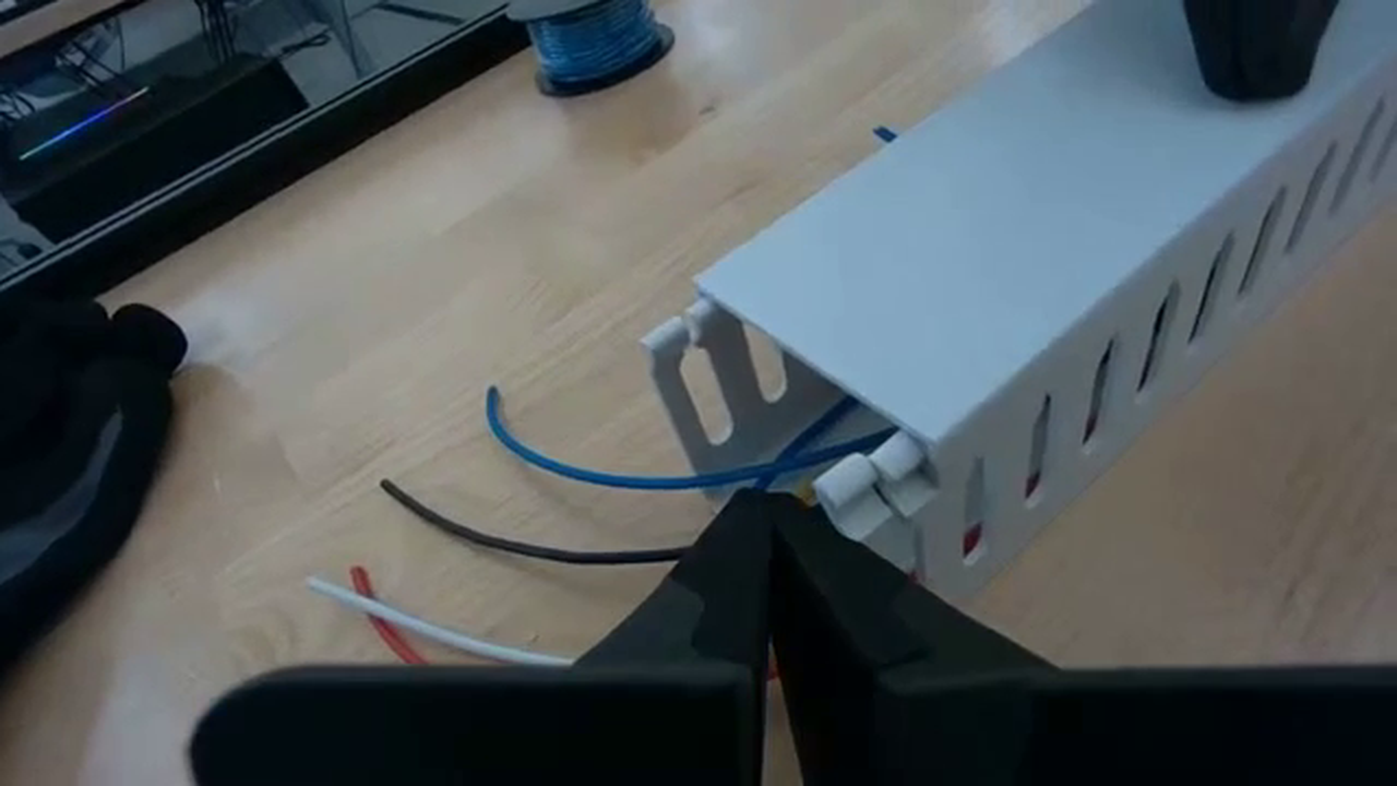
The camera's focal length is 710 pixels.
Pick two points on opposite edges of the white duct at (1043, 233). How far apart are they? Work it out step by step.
Real size ≈ 6.8 cm
Endpoints: (932, 116), (1189, 387)
Apparent size = √((1189 − 932)² + (387 − 116)²) = 373 px
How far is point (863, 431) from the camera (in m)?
0.141
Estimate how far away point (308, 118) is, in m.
0.330
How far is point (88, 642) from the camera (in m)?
0.164
